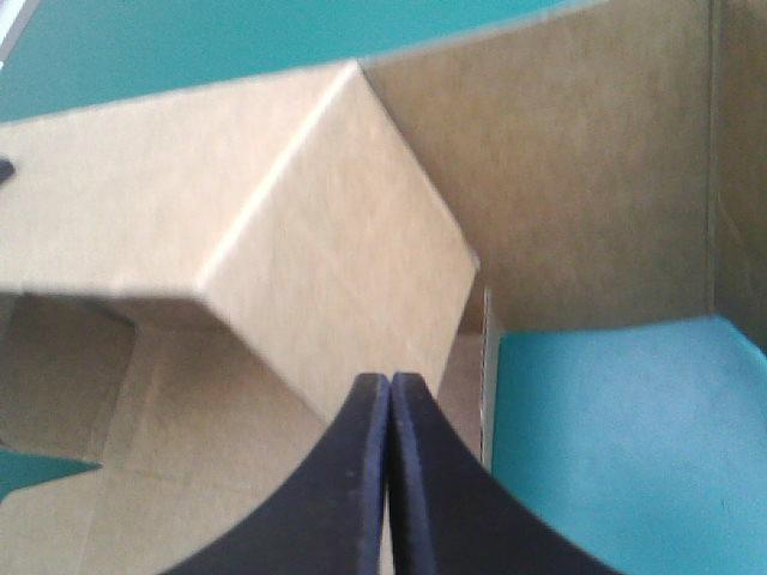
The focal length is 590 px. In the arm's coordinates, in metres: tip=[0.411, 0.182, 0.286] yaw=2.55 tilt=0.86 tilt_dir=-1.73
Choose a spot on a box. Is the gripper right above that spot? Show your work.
Box: pixel (313, 240)
Going straight down, the gripper lands at: (560, 475)
Gap right in the image ≈ -0.042 m
Gap up in the image ≈ 0.060 m
Image right, in the arm's axes = (cos(yaw), sin(yaw)) = (cos(2.55), sin(2.55)) = (-0.830, 0.558)
Image up, in the arm's axes = (-sin(yaw), cos(yaw)) = (-0.558, -0.830)
Move = gap right × image right + gap up × image up = -0.042 × (-0.830, 0.558) + 0.060 × (-0.558, -0.830) = (0.001, -0.073) m
Target = tip + move = (0.411, 0.182) + (0.001, -0.073) = (0.412, 0.109) m
Length of the move = √(0.001² + (-0.073)²) = 0.073 m
Lined up (within 0.02 m)? 0.073 ≥ 0.02, so no
